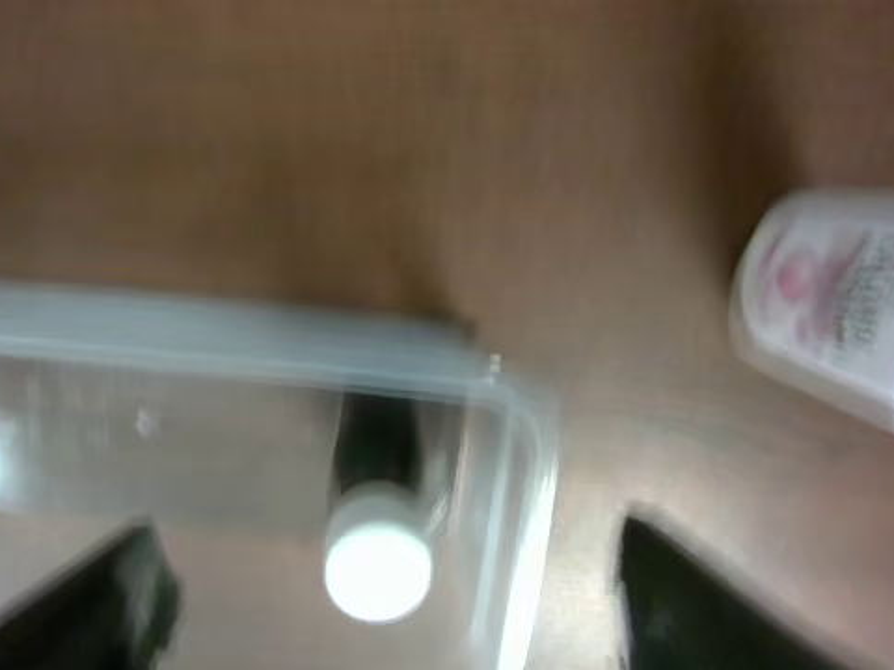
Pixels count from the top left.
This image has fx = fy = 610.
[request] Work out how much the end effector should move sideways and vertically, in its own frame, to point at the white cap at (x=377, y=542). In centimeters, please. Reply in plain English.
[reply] The in-plane displacement from the gripper axis to the white cap at (x=377, y=542) amounts to 0.3 cm to the right and 5.1 cm down.
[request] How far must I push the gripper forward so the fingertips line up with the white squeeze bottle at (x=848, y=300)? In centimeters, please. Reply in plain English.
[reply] The remaining forward travel before the fingers are even with the white squeeze bottle at (x=848, y=300) is 10.7 cm.
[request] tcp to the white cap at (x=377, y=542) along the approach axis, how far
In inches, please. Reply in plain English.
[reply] The fingertips would draw level with the white cap at (x=377, y=542) after a forward move of 2.2 in.
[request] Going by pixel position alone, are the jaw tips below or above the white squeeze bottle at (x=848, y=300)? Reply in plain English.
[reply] The jaw tips appear below the white squeeze bottle at (x=848, y=300) in the shot.
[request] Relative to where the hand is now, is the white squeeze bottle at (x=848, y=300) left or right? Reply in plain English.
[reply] In the photo, the white squeeze bottle at (x=848, y=300) is found to the right of the gripper.
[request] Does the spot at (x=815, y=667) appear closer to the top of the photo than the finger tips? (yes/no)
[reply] No.
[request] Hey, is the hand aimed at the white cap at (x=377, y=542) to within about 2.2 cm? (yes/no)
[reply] no
